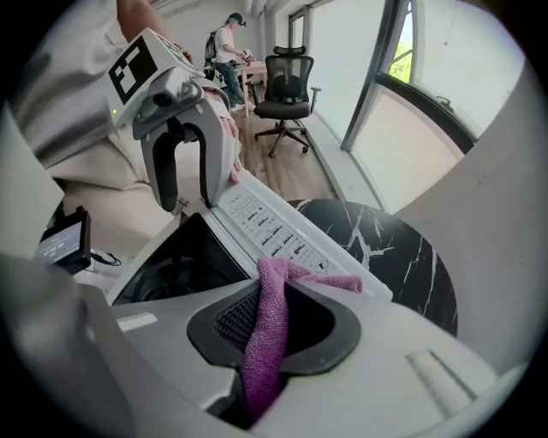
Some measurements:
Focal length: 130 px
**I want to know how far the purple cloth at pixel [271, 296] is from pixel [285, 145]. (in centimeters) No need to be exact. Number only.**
165

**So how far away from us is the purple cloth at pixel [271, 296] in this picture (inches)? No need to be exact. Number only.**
3

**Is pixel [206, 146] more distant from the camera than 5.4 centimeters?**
Yep

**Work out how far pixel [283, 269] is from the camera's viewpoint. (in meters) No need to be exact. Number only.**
0.11

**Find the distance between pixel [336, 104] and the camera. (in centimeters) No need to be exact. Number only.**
120

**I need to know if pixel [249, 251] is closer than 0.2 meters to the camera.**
Yep

